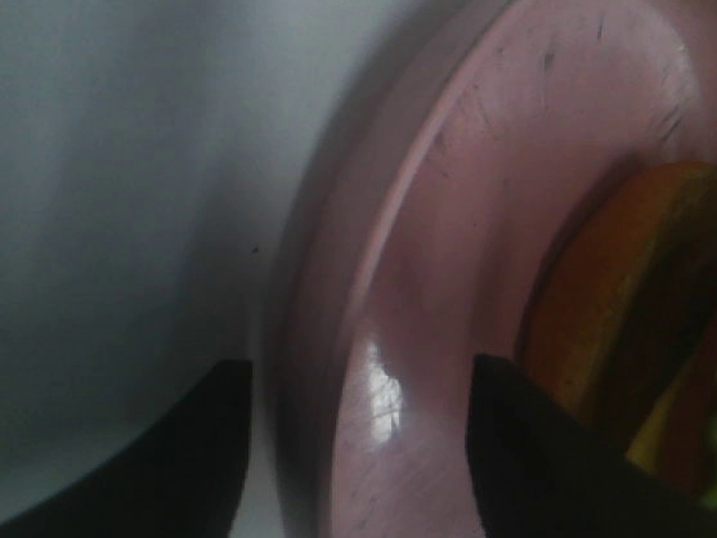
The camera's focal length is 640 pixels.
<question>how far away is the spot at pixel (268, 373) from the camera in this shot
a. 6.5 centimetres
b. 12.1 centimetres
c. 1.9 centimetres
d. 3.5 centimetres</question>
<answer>b.</answer>
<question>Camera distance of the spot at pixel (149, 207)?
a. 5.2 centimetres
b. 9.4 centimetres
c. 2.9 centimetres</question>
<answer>b.</answer>
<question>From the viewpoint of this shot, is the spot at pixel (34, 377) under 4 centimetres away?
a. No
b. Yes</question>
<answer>a.</answer>
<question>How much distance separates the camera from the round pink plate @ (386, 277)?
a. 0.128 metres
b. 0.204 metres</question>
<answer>a.</answer>
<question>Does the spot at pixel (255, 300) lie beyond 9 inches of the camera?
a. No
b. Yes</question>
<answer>a.</answer>
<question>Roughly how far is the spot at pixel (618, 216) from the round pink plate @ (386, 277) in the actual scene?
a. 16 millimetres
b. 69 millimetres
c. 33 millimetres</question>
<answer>b.</answer>
